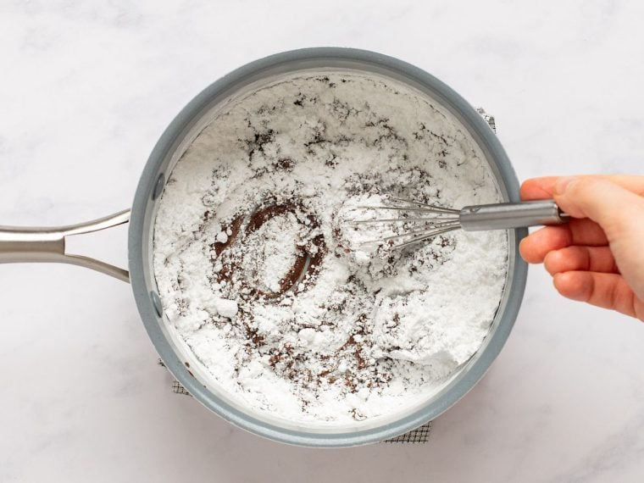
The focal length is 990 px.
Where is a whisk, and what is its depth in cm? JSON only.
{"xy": [462, 218], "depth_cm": 51.9}
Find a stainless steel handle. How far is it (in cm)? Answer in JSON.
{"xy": [511, 215], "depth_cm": 50.4}
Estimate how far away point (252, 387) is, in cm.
59.5
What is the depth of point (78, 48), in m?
0.629
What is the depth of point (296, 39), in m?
0.624
